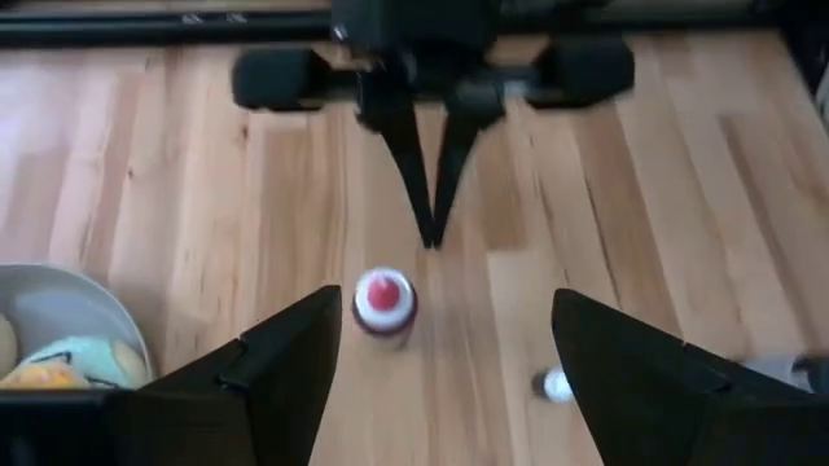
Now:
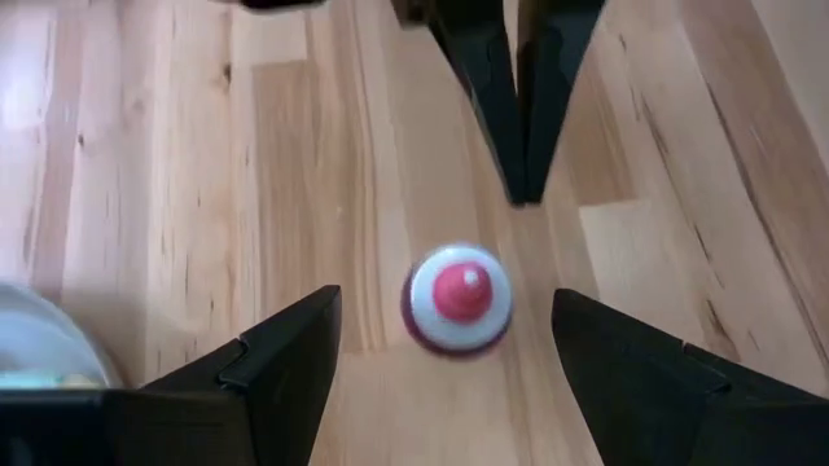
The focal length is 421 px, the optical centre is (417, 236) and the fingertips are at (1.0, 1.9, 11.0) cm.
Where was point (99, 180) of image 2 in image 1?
[141, 205]
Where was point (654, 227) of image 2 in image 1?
[537, 270]
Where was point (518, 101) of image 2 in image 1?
[430, 190]
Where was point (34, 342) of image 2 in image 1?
[85, 315]
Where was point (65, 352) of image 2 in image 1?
[109, 324]
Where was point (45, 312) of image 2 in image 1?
[96, 295]
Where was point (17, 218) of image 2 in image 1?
[77, 224]
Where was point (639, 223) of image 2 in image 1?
[527, 266]
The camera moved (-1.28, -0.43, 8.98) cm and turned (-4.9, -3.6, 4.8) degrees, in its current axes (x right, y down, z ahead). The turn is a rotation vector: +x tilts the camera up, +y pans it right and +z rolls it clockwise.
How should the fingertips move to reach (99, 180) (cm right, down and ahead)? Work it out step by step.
In image 1: (141, 205)
Lens distortion: small
With the camera's turn undone = (141, 205) rotated by (4.9, 3.6, -4.8) degrees = (172, 192)
Shift in x = 172 - 99 = 73 px
Pixels from centre = 172 - 417 = -245 px
Depth = (focal length × move right - pixels from centre × move ahead) / shift = (421 × (-1.28) - (-245) × 8.98) / 73 = (-538.88 - (-2200.1)) / 73 = 1661.22 / 73 = 22.8 cm
Right of the camera ≈ -17.5 cm
Down from the camera ≈ -3.1 cm
From the fingertips = (right, down, depth) - fingertips = (-17.5, -3.1, 22.8) - (1.0, 1.9, 11.0) = (-18.5, -5.0, 11.8) cm
Would the fingertips close on that exact spot? no
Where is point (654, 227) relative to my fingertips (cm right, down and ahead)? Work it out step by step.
In image 1: (537, 270)
Lens distortion: small
With the camera's turn undone = (537, 270) rotated by (4.9, 3.6, -4.8) degrees = (567, 223)
Shift in x = 567 - 654 = -87 px
Pixels from centre = 567 - 417 = 150 px
Depth = (focal length × move right - pixels from centre × move ahead) / shift = (421 × (-1.28) - 150 × 8.98) / (-87) = (-538.88 - 1347) / (-87) = -1885.88 / (-87) = 21.7 cm
Right of the camera = (x - centre x) × depth / focal length = (654 - 417) × 21.7 / 421 = 12.2 cm
Down from the camera = (y - centre y) × depth / focal length = (227 - 236) × 21.7 / 421 = -0.5 cm
From the fingertips = (right, down, depth) - fingertips = (12.2, -0.5, 21.7) - (1.0, 1.9, 11.0) = (11.2, -2.4, 10.7) cm
Would the fingertips close on that exact spot? no
